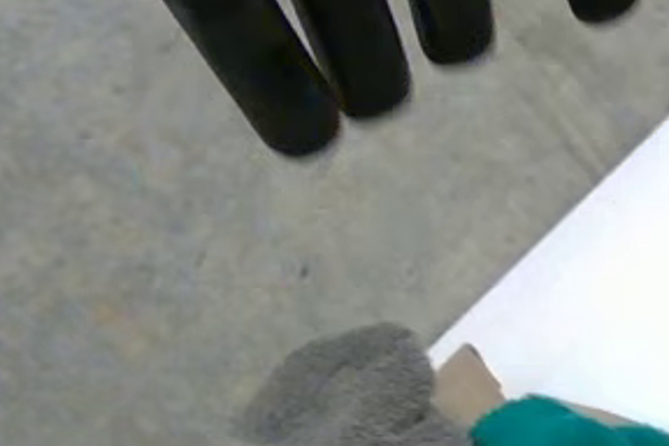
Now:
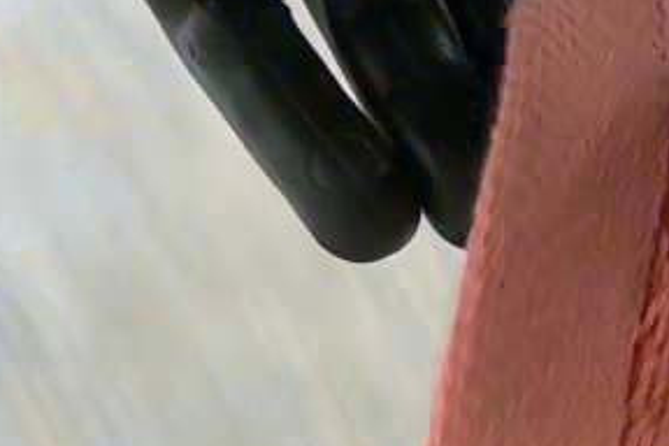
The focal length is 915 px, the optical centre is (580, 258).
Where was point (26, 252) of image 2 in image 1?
out of view
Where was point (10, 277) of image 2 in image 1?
out of view
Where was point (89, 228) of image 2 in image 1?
out of view
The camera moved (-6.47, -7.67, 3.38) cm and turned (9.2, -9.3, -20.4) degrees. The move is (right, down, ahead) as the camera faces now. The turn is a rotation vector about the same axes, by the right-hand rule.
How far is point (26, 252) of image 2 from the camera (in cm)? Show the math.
Match in image 1: out of view, so can't triangulate
Depth ≈ 52.6 cm
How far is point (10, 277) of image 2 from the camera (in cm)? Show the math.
Match in image 1: out of view, so can't triangulate
Depth ≈ 52.6 cm
